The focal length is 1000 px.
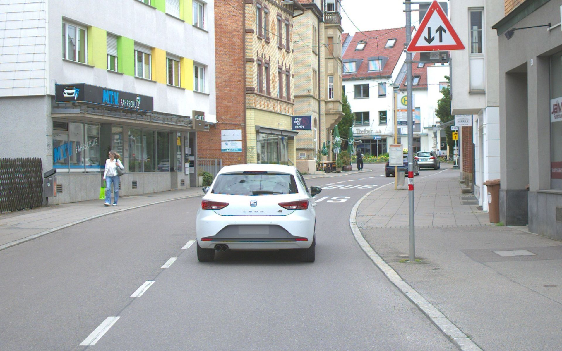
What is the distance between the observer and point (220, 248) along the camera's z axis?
1378 centimetres

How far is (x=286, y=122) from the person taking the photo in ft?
202

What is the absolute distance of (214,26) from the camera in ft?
159

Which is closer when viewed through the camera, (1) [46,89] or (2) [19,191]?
(2) [19,191]

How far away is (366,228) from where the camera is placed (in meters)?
21.3

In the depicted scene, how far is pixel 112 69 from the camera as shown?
35.8m

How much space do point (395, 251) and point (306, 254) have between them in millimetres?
2411

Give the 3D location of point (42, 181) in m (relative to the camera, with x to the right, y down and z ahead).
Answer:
(-7.21, 0.30, 30.55)

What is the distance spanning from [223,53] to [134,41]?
11.8 m

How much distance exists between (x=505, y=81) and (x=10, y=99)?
15727mm

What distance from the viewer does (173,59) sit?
139ft

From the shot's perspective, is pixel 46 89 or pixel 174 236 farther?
pixel 46 89

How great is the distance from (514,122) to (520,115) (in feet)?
0.64

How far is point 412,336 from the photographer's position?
880cm

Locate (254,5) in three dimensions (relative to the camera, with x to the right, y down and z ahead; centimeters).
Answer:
(-136, -930, 5630)

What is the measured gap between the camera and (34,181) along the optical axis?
2980cm

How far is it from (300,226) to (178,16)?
30402 millimetres

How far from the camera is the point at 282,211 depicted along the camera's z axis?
44.9 feet

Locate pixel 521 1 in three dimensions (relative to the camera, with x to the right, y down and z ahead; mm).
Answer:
(4939, -3455, 20407)

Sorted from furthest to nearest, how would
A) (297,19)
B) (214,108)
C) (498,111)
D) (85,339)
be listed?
(297,19)
(214,108)
(498,111)
(85,339)

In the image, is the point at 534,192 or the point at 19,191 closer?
the point at 534,192

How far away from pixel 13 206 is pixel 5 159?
137 cm

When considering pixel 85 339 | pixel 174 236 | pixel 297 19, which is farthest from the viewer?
pixel 297 19
